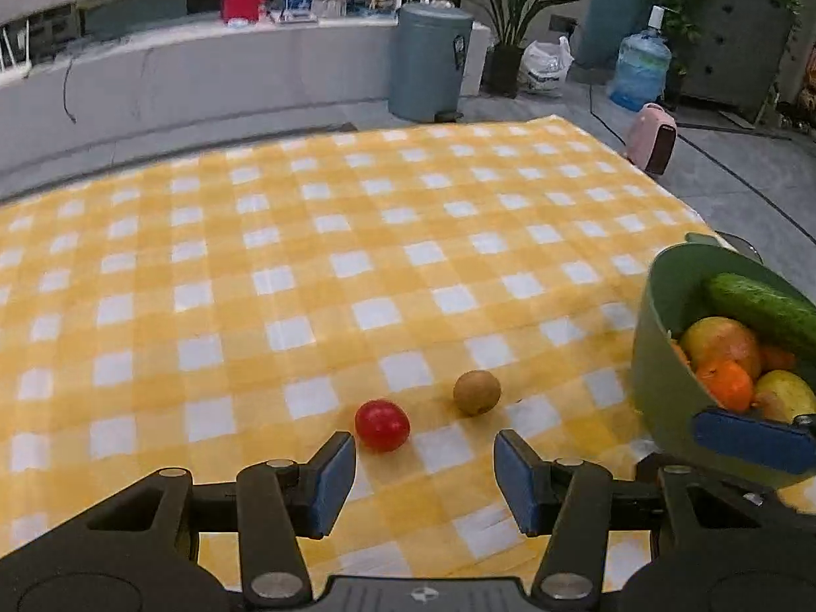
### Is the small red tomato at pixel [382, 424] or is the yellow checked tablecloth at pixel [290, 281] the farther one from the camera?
The yellow checked tablecloth.

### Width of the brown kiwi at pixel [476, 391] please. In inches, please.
~1.1 in.

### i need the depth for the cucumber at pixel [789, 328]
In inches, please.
~11.1 in.

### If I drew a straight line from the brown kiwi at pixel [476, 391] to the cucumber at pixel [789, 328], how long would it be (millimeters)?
~232 mm.

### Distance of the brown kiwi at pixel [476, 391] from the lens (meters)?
~0.288 m.

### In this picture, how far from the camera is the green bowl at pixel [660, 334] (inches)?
~10.1 in.

